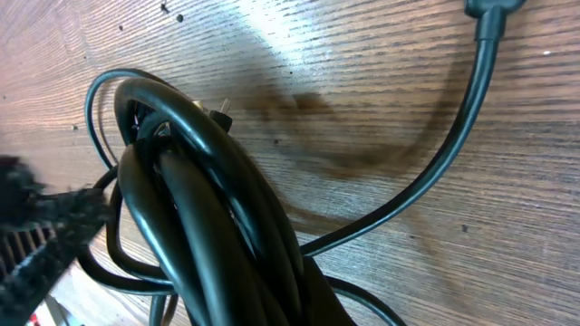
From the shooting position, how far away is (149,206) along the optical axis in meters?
0.068

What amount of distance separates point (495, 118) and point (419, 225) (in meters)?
0.050

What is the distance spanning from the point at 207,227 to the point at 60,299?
0.820 metres

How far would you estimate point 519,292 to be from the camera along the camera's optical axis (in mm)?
109

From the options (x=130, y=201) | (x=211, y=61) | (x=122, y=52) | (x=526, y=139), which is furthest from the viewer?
(x=122, y=52)

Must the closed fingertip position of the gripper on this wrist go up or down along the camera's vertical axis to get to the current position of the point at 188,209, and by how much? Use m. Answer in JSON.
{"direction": "up", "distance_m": 0.024}

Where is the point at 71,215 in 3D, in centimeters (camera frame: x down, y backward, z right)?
(2.3, -12.4, -9.2)

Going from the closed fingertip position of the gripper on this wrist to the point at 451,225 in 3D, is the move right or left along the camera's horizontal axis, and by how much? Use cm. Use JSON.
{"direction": "right", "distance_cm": 6.5}

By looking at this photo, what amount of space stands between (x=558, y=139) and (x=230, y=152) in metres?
0.098

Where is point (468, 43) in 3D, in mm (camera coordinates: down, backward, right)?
(-38, -94, 58)

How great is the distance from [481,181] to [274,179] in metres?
0.096

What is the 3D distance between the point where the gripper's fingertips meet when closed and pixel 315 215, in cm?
6.0

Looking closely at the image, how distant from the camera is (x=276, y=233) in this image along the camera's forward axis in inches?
2.84

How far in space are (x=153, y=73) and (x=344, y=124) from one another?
0.137m

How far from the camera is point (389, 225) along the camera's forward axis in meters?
0.130

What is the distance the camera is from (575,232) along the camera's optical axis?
0.307ft

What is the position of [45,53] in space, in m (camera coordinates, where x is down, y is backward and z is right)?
(-0.104, -0.279, -0.231)

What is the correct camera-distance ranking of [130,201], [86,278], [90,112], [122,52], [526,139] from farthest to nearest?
1. [86,278]
2. [90,112]
3. [122,52]
4. [526,139]
5. [130,201]

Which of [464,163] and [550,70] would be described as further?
[464,163]

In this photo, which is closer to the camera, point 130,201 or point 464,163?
point 130,201

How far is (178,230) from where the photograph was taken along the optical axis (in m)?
0.066

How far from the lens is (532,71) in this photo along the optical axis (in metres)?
0.087

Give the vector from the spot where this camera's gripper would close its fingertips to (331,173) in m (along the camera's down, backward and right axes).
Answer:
(-0.030, -0.044, 0.021)

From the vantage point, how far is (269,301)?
0.067 m

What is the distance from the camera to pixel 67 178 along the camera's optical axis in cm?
35.7

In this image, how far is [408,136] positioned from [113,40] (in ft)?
0.684
